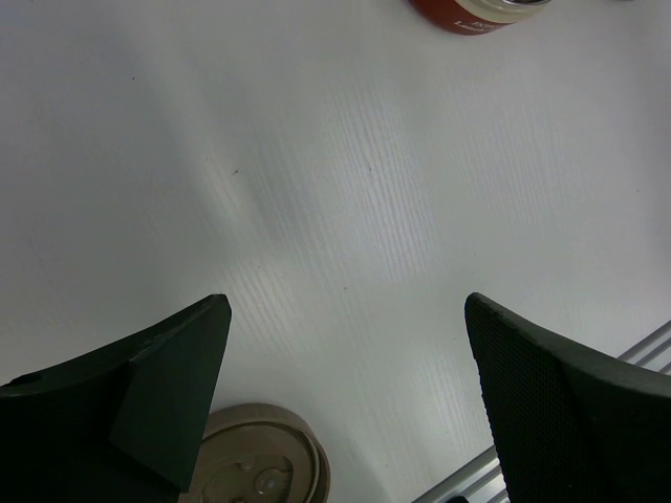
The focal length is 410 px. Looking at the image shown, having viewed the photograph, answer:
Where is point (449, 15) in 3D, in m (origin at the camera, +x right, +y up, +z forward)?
(0.067, 0.146, 0.250)

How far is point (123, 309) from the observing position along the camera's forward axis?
23.0 cm

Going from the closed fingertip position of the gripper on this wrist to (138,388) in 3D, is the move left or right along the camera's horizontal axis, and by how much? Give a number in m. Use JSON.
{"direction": "left", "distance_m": 0.044}

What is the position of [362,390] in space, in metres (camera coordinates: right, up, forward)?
(0.016, -0.102, 0.301)

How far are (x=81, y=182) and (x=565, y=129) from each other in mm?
341

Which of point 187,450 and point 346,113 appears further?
point 346,113

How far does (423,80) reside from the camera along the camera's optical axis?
0.271m

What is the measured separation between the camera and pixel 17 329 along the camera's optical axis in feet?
0.699

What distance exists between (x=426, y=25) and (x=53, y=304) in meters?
0.277

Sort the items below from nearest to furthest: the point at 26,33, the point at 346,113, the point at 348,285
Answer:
the point at 26,33, the point at 346,113, the point at 348,285

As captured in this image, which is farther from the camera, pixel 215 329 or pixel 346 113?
pixel 346 113

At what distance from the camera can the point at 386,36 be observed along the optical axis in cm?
25.6

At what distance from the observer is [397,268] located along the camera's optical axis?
292 millimetres

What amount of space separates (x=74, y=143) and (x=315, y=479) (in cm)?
26.2

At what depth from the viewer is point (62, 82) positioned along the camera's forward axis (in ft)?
0.657

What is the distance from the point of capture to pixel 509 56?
0.292 metres

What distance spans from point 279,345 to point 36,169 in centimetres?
16.6

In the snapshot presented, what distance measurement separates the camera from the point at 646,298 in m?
0.404

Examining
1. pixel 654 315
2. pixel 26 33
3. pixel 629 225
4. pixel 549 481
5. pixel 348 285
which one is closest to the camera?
pixel 549 481

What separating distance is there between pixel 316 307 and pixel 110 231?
0.130 meters

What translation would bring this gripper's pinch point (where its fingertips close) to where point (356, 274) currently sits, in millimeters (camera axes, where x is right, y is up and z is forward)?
(10, 4, 132)

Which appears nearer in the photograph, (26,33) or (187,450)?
(187,450)

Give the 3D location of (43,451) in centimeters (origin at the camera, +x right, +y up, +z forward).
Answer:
(-4.5, -3.0, 6.2)

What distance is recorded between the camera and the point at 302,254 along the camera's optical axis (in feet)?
0.864

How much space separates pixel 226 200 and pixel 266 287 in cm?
5.9

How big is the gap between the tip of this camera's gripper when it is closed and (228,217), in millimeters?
122

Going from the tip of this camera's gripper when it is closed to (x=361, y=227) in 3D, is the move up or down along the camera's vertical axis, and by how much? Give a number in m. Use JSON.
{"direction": "up", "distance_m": 0.035}
